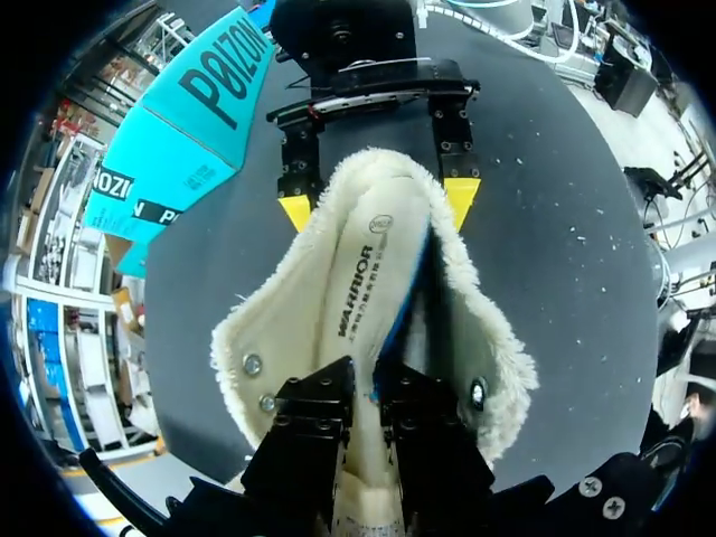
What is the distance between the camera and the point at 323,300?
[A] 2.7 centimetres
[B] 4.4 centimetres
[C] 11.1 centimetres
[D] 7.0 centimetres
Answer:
C
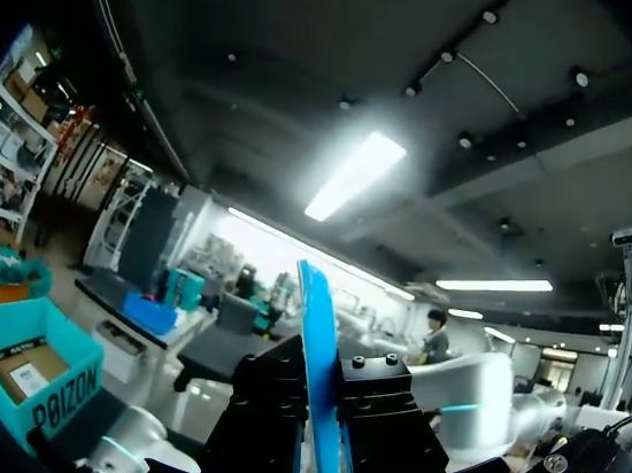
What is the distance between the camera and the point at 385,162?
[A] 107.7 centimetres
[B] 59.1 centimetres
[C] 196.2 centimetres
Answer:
C
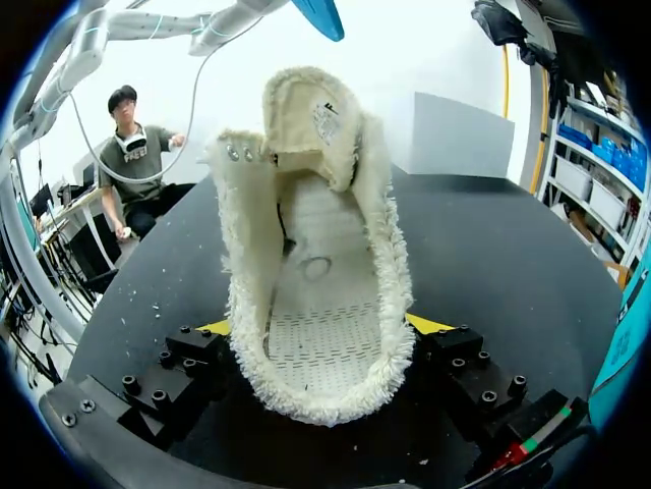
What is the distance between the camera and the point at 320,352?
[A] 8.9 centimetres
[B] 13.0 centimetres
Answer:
A
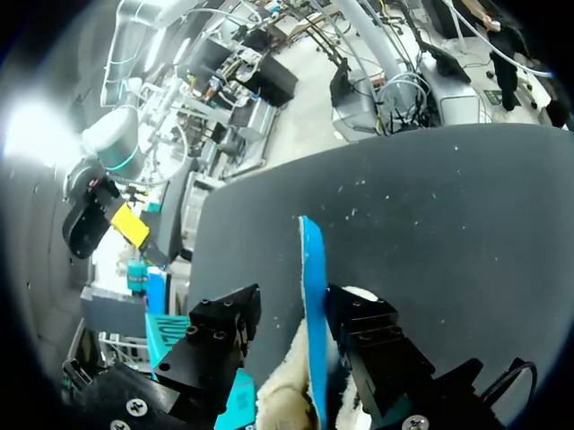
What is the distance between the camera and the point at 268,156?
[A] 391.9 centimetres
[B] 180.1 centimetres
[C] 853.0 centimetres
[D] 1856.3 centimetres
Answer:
B
